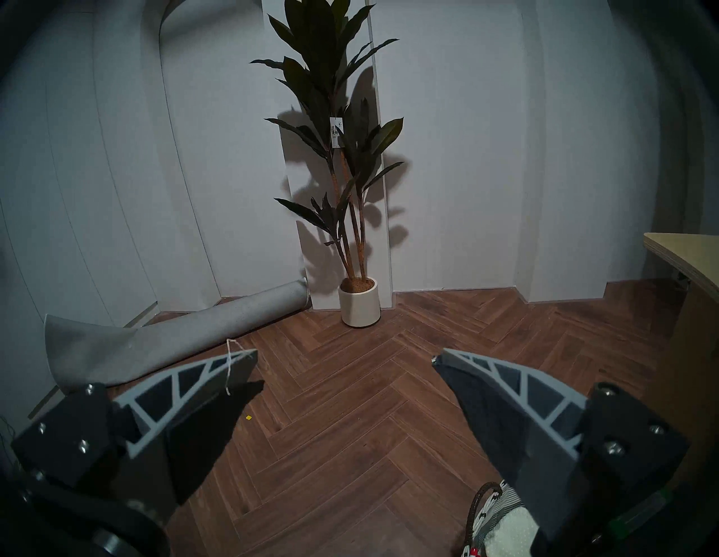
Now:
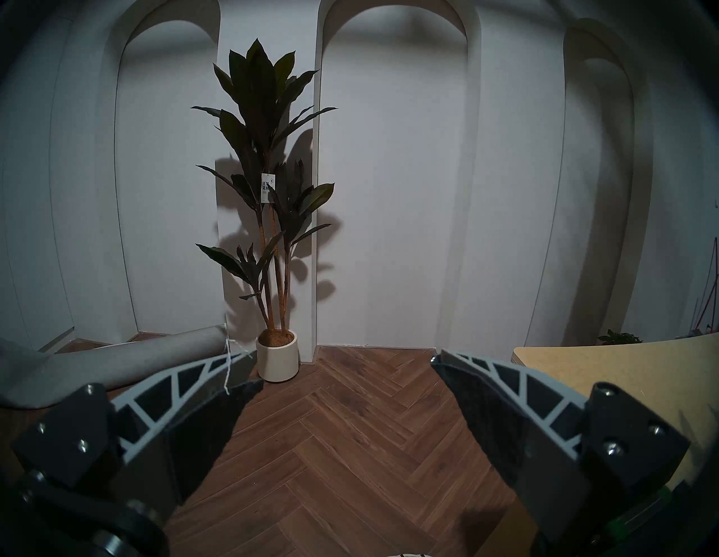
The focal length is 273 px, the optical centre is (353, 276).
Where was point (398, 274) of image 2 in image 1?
[473, 210]
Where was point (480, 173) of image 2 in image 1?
[552, 93]
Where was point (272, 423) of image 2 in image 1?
[366, 362]
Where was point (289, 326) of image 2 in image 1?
[367, 273]
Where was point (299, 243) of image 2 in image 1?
[370, 188]
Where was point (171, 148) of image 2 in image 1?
[228, 113]
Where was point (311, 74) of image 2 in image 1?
[368, 9]
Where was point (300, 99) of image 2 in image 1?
[358, 37]
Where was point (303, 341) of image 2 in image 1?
[382, 287]
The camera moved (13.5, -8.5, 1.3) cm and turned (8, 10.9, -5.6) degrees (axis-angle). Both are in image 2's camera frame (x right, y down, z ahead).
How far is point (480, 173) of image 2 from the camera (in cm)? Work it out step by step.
Same point in image 1: (552, 93)
Lens distortion: too large to triangulate
Estimated depth ≈ 130.4 cm
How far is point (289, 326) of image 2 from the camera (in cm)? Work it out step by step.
Same point in image 1: (367, 273)
Lens distortion: small
With the camera's turn undone = (367, 273) rotated by (-8, -10.9, 5.6) degrees = (313, 310)
Shift in x = 313 - 289 = 24 px
Pixels from centre = 313 - 353 = -40 px
Depth = (focal length · move right - pixels from centre · move ahead) / shift = (273 · 13.5 - (-40) · 1.3) / 24 = (3685.5 - (-52)) / 24 = 3737.5 / 24 = 155.7 cm
